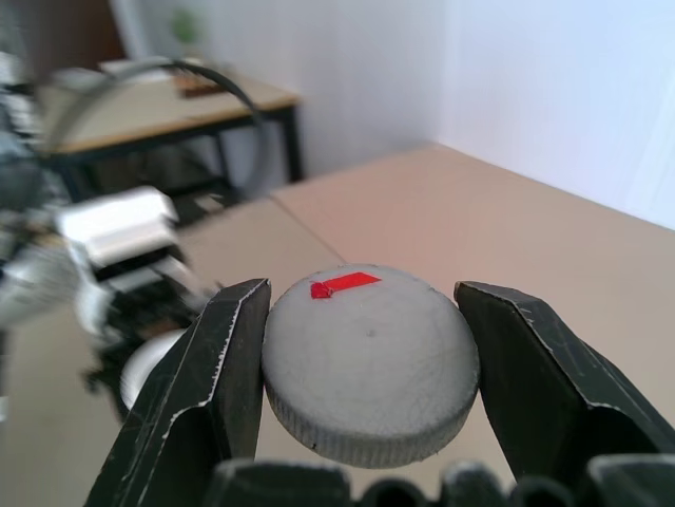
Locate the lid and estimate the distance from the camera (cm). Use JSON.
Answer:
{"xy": [369, 365], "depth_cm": 8.1}

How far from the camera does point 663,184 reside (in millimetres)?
581

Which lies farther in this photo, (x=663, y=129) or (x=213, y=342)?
(x=663, y=129)

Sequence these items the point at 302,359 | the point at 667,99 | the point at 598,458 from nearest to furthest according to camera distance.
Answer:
1. the point at 598,458
2. the point at 302,359
3. the point at 667,99

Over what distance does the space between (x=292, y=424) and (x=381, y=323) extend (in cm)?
2.8

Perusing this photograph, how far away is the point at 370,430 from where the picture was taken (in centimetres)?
7.1

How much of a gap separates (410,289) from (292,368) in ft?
0.12

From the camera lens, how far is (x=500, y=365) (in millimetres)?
79

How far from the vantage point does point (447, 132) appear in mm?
909

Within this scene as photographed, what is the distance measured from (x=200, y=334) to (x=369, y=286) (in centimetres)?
4.4

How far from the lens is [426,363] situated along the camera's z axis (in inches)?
3.23

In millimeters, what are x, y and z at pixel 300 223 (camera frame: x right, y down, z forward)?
(-51, -48, 682)

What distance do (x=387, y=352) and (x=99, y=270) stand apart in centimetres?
16.1

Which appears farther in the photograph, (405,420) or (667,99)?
(667,99)

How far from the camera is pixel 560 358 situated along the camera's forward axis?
0.06 m

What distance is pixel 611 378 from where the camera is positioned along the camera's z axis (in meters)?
0.06

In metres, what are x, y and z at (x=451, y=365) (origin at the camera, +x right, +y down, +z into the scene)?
(0.024, 0.023, 0.082)

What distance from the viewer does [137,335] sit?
20.0 cm
